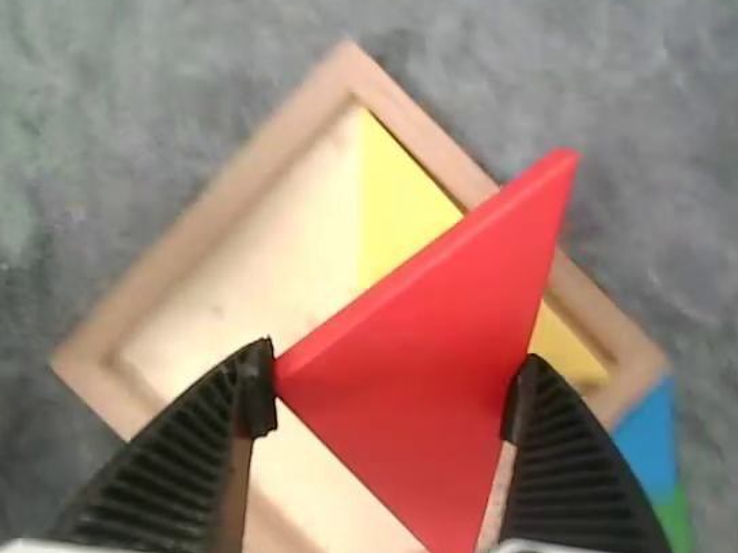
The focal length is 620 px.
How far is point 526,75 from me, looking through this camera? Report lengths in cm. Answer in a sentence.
The depth is 17.4 cm.
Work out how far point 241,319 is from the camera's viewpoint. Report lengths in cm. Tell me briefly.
About 17.4 cm from the camera.
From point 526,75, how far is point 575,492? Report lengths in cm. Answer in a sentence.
I'd say 12.2 cm.
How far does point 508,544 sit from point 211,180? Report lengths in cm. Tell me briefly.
13.2 cm or so.
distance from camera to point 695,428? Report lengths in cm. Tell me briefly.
Maybe 18.5 cm.
